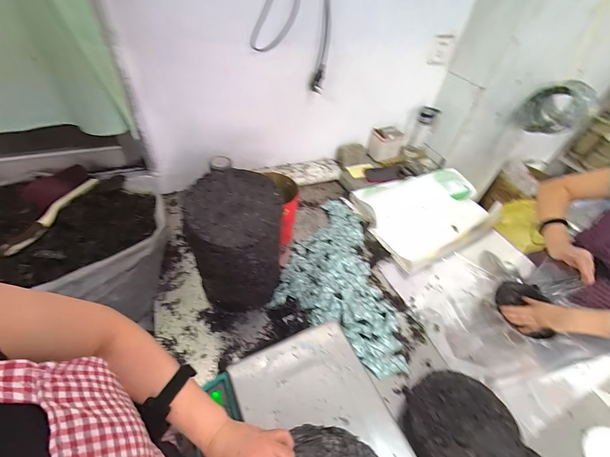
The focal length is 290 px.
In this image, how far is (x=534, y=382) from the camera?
69.4 centimetres

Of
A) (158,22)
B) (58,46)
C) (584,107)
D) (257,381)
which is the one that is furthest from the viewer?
(584,107)

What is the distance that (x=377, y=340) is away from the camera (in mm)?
725

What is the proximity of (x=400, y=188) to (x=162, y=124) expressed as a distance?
930 mm

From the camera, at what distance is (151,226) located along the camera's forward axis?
77.0 cm

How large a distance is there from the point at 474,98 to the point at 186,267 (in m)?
1.144

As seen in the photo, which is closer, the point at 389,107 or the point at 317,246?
the point at 317,246

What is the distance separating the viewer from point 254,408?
1.550 feet

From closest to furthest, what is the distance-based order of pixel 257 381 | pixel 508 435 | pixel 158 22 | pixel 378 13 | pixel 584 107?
pixel 257 381
pixel 508 435
pixel 158 22
pixel 378 13
pixel 584 107

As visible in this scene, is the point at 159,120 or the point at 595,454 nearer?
the point at 595,454

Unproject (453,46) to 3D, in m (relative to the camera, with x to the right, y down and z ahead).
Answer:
(0.523, -0.643, 1.007)

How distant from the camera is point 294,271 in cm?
83.2

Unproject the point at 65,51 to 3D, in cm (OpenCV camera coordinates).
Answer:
(-53.3, -39.3, 63.7)

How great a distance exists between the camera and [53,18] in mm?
585

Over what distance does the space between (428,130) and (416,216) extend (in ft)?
1.301

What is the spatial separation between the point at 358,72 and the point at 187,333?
94.5 cm

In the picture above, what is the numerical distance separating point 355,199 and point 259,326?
56.5cm

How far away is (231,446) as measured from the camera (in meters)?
0.381

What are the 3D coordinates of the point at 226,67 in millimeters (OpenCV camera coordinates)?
(-213, -437, 776)

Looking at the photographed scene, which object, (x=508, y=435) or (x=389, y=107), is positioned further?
(x=389, y=107)

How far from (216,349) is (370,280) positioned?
17.99 inches

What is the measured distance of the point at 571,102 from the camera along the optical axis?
3.318 feet

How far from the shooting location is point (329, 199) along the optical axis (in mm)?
1062
